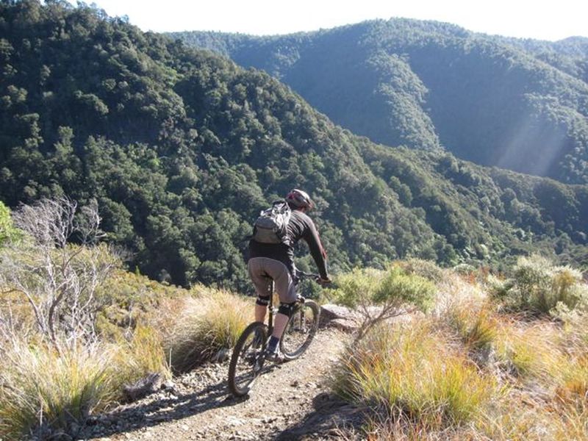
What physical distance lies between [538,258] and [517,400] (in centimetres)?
501

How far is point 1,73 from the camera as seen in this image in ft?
153

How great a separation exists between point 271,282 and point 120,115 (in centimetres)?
5090

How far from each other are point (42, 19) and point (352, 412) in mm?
61136

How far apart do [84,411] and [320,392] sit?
1.80 m

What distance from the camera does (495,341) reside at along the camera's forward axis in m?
4.26

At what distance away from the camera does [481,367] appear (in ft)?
12.5

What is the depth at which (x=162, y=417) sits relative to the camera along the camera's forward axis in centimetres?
335

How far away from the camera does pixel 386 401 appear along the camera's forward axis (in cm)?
272

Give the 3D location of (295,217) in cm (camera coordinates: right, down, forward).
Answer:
(2, -3, 399)

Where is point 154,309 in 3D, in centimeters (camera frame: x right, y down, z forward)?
(-406, 261, 1290)

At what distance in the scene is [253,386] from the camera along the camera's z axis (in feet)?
13.0

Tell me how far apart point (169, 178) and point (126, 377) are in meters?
42.7

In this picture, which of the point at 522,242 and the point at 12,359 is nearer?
the point at 12,359

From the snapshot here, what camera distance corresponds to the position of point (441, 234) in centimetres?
5612

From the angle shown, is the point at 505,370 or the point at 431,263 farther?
the point at 431,263

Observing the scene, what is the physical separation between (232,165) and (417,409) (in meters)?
48.5

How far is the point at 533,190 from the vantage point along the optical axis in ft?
244

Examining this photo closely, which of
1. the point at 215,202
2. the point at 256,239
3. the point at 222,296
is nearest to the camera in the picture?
the point at 256,239

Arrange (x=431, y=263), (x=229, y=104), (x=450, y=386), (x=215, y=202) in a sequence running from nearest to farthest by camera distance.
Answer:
1. (x=450, y=386)
2. (x=431, y=263)
3. (x=215, y=202)
4. (x=229, y=104)

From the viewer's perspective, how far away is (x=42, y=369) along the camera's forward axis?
299cm

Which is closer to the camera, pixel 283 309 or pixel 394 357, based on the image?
pixel 394 357

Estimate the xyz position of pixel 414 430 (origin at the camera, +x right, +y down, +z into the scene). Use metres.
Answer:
(0.62, 1.08, 2.27)
